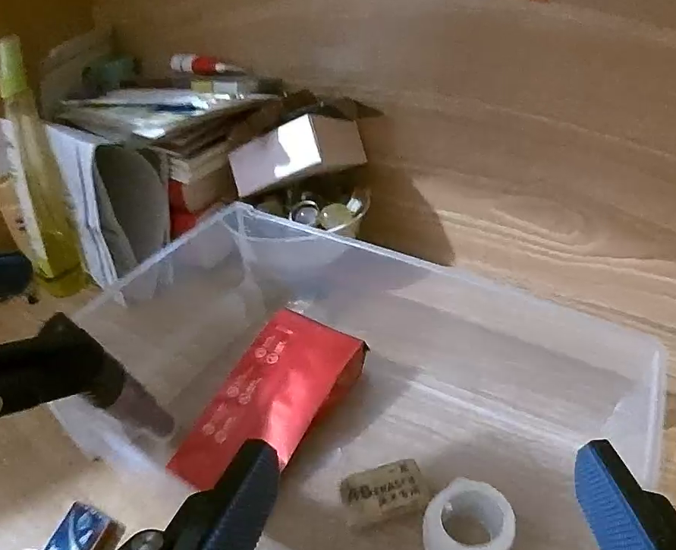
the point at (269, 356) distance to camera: 9.9 inches.
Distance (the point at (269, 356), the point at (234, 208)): 3.8 inches.
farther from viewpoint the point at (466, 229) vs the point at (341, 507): The point at (466, 229).
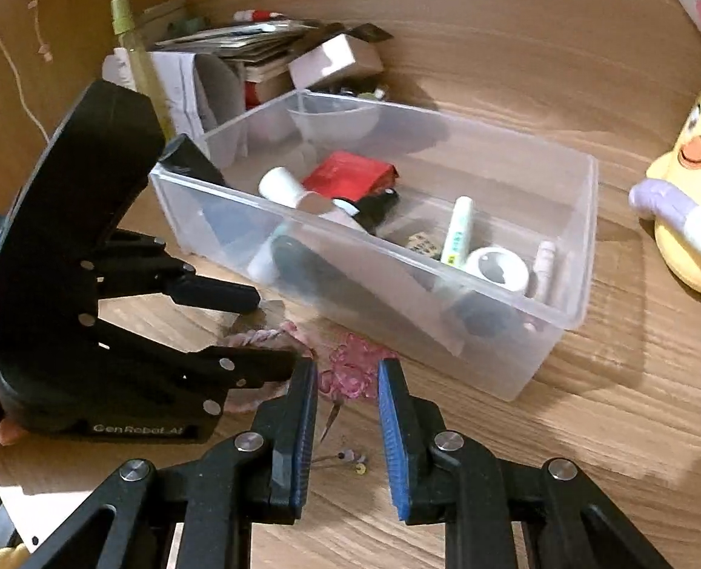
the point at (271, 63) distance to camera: 12.7 inches.
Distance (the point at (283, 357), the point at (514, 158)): 8.1 inches.
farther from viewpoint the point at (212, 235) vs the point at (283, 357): The point at (212, 235).
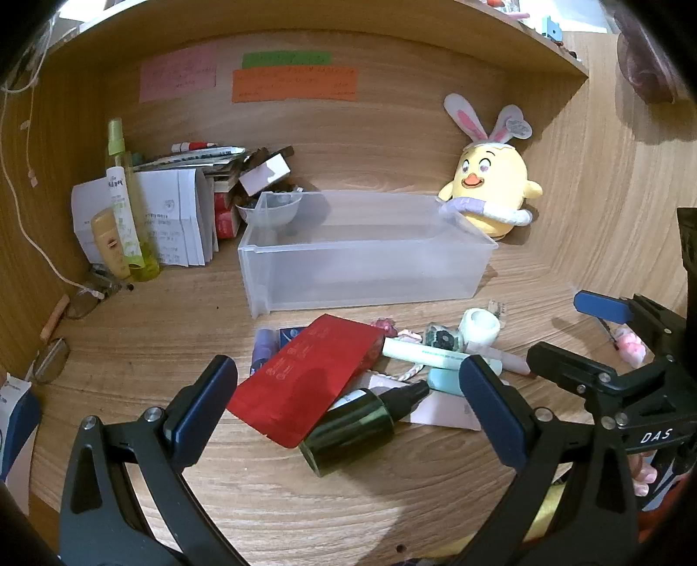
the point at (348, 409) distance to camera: 5.5 inches.
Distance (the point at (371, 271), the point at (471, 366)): 6.3 inches.
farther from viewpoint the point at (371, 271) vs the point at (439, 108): The point at (439, 108).
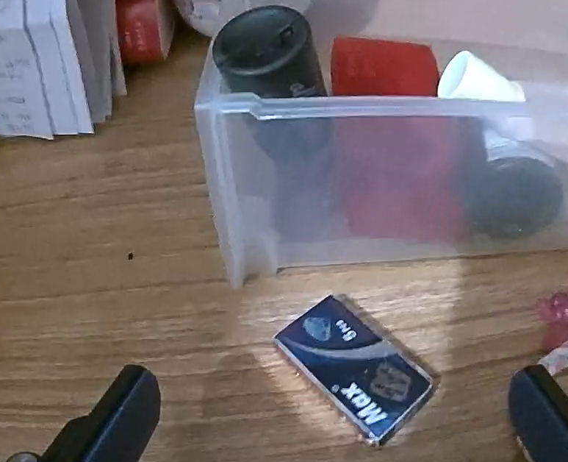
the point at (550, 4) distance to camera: 8.9 inches.
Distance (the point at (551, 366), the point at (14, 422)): 7.5 inches.
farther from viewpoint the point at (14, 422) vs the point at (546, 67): The point at (546, 67).
